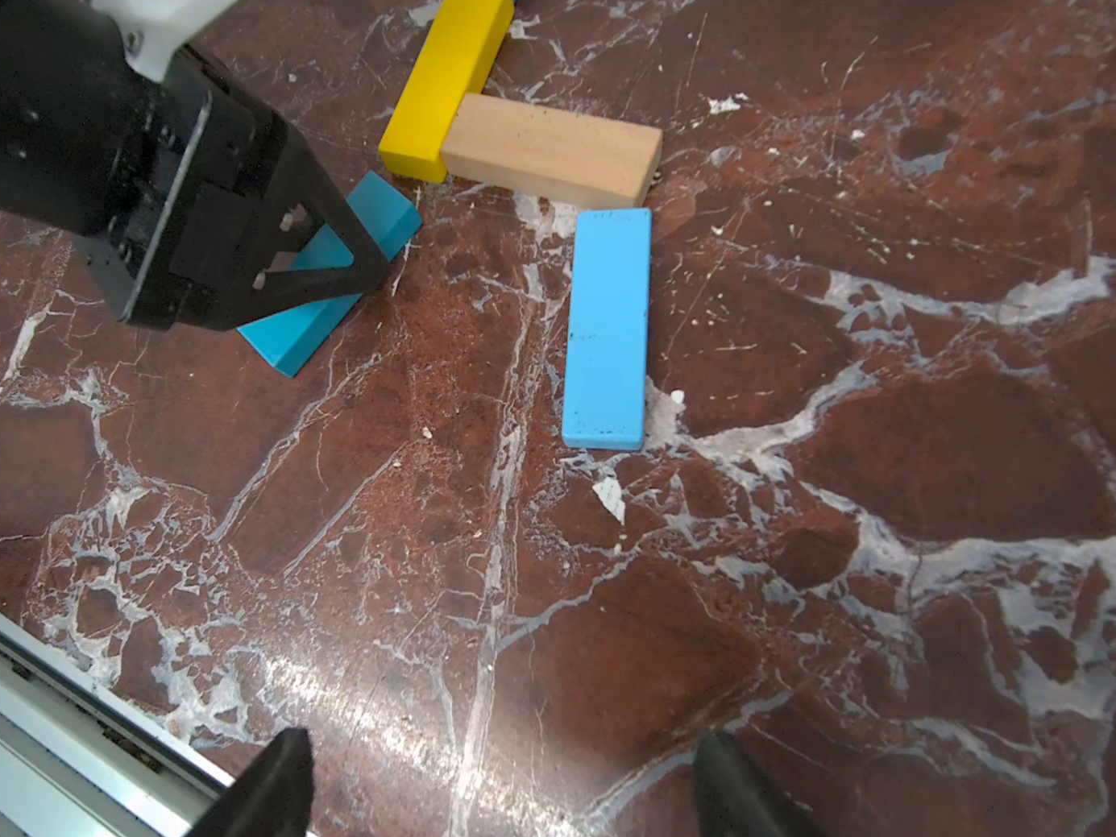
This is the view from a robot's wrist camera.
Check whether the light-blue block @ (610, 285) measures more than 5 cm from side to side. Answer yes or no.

no

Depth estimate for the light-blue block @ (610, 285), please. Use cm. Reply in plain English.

Measured from the camera, the light-blue block @ (610, 285) is 20.7 cm away.

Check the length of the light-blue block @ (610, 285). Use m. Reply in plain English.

Tip to tip, the light-blue block @ (610, 285) measures about 0.089 m.

